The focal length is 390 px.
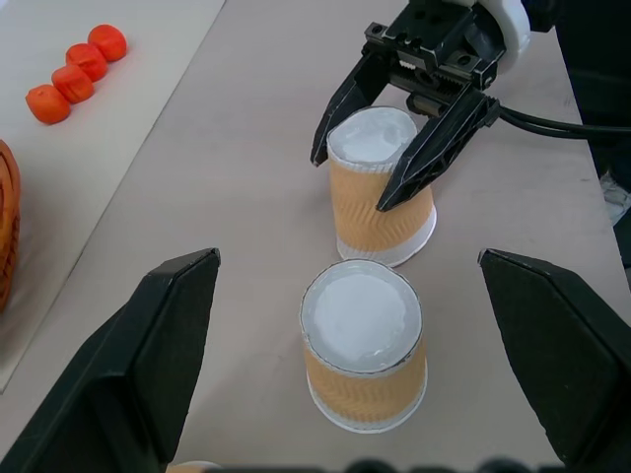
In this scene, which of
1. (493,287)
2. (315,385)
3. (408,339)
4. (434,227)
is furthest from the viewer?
(434,227)

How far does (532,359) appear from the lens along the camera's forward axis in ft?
0.26

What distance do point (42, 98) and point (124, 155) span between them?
127 millimetres

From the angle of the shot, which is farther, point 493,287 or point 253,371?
point 253,371

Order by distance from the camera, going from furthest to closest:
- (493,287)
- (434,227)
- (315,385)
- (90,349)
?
(434,227) → (315,385) → (493,287) → (90,349)

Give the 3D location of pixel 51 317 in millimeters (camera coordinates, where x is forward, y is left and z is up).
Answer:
(284, 194, -59)

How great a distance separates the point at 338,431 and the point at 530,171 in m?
0.23

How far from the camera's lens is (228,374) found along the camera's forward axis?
0.24 m

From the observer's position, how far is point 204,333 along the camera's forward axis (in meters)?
0.09

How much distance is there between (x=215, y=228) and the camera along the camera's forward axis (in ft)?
1.01

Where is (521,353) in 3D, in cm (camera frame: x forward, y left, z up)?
(8.3, -4.5, -2.5)

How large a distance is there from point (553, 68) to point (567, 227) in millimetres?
179

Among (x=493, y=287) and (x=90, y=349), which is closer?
(x=90, y=349)

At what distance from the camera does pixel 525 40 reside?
8.02 inches

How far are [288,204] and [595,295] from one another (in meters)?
0.25

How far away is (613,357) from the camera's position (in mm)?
60

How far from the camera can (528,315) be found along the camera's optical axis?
0.263ft

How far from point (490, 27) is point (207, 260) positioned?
19.6cm

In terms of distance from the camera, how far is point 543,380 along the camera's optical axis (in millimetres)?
75

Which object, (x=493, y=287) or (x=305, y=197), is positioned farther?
(x=305, y=197)

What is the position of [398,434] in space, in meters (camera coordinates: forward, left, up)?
(0.205, -0.045, -0.105)

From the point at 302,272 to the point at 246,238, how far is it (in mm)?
55

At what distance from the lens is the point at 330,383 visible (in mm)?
176
